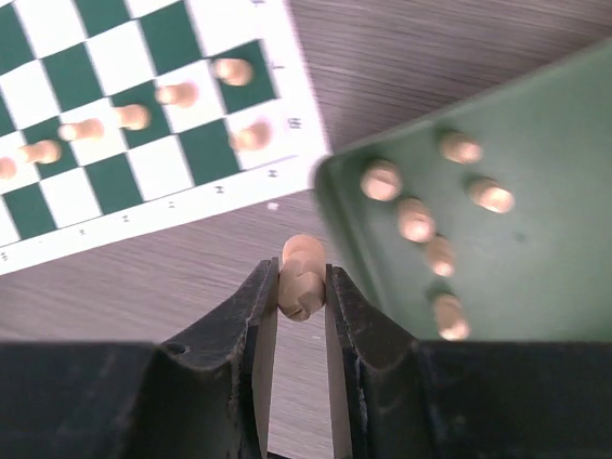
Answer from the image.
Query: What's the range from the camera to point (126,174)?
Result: 29 cm
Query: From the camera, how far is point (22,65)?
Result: 28 cm
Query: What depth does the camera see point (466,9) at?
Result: 23 cm
